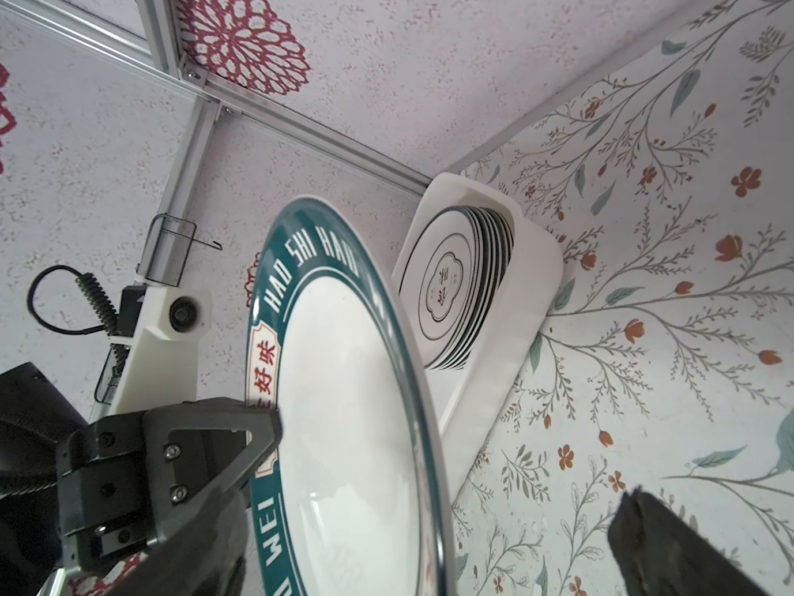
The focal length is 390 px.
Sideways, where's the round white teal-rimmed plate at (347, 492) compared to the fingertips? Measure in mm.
Maybe 37 millimeters to the left.
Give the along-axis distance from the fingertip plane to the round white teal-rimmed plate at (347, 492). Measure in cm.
The round white teal-rimmed plate at (347, 492): 5 centimeters.
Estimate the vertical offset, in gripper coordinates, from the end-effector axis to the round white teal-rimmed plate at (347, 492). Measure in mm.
Move 56 millimeters down.
